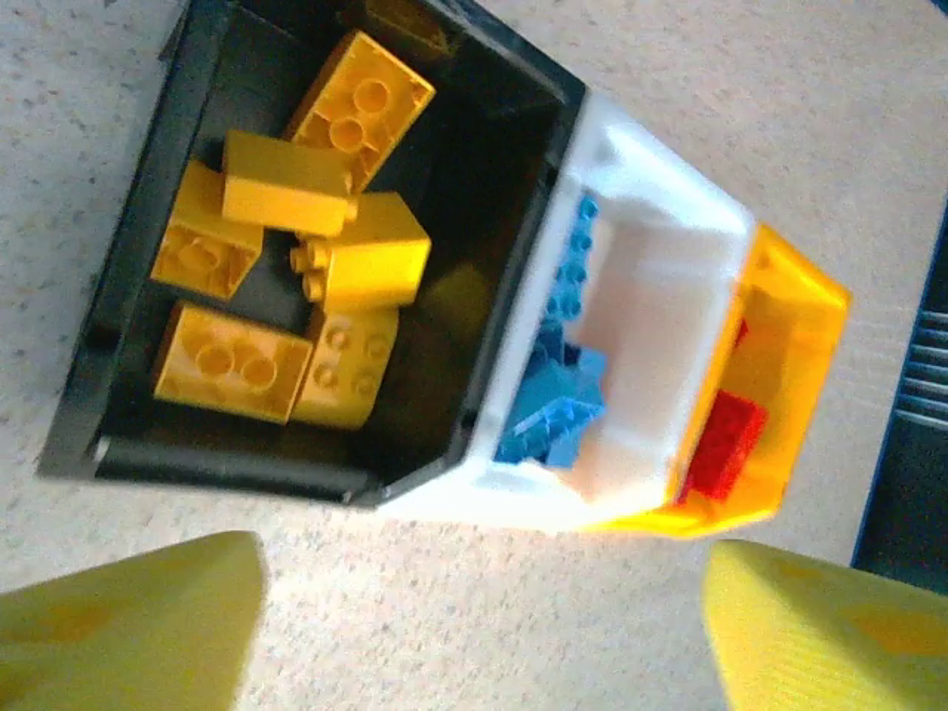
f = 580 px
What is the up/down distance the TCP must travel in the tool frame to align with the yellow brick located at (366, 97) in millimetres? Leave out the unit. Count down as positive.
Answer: -62
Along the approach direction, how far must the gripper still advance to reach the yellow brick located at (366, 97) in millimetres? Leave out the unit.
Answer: 154
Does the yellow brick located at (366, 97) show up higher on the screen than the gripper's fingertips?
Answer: yes
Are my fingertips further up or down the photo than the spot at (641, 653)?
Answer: up
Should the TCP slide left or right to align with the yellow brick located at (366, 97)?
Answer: left
